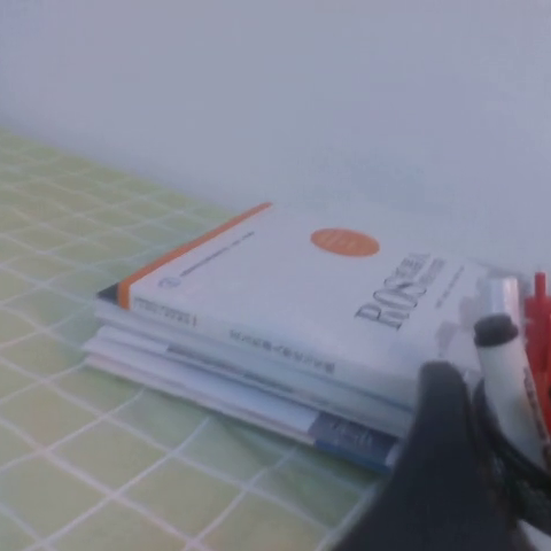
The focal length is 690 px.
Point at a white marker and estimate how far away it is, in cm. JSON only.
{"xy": [501, 349], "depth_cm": 23.0}
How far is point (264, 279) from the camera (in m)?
0.42
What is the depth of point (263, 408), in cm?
37.4
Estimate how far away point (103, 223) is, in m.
0.62
